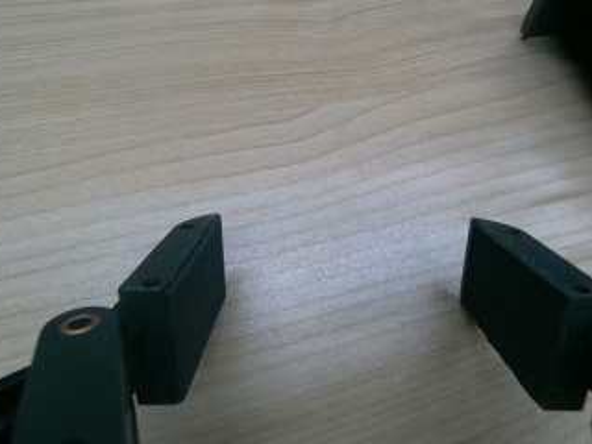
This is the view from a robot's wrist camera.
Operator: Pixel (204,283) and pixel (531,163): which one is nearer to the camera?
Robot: pixel (204,283)
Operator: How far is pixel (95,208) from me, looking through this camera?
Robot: 12.4 cm
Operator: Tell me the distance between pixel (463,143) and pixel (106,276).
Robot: 12.1 cm
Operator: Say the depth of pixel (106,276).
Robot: 11.4 cm
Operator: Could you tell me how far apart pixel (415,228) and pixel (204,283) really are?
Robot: 6.8 cm
